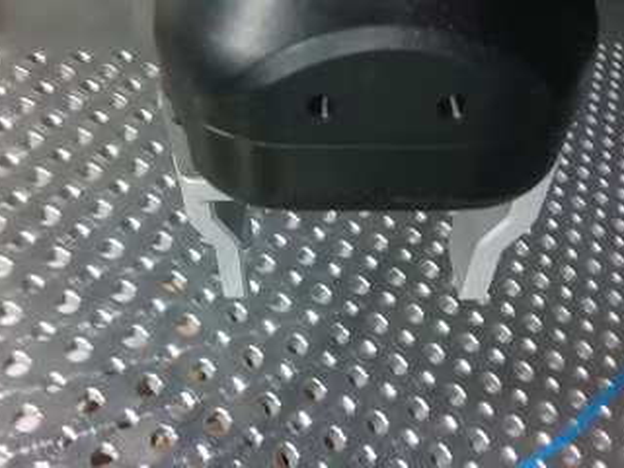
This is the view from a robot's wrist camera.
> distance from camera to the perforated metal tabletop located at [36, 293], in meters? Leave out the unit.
0.218
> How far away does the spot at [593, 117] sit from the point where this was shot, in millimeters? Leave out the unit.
402
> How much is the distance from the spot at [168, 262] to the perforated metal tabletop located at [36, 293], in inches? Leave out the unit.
2.0
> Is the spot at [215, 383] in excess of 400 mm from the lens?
No
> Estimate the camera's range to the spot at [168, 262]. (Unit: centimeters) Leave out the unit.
24.3
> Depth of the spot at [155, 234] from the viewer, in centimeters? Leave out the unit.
24.8
